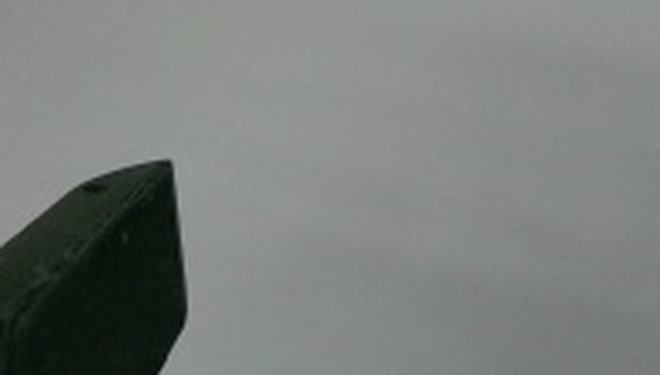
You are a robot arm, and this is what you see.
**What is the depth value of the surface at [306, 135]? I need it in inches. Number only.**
7.1

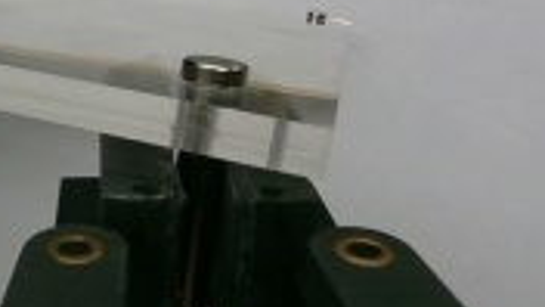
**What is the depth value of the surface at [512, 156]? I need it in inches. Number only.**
10.3

